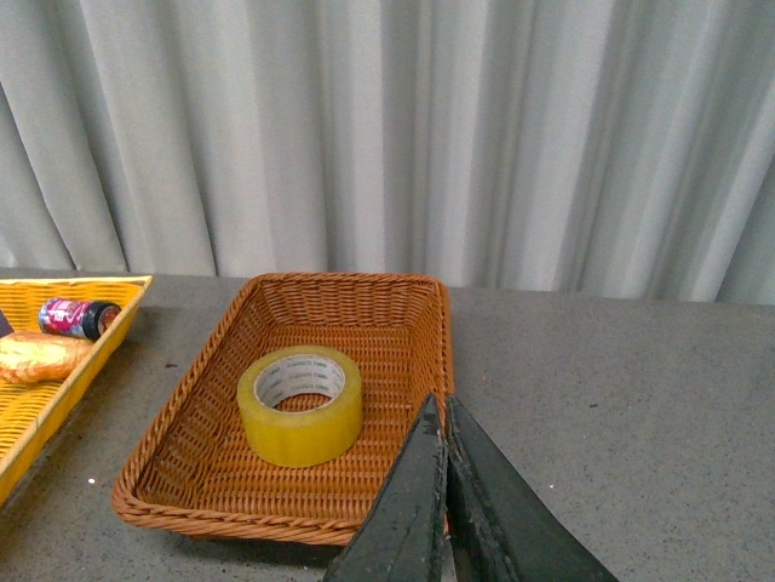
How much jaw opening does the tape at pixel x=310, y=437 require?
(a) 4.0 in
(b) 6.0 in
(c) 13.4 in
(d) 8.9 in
a
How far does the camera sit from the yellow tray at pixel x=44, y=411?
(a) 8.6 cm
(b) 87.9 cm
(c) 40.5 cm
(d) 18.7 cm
c
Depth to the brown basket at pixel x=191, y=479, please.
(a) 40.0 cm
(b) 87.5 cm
a
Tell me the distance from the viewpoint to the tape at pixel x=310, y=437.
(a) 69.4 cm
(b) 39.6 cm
b
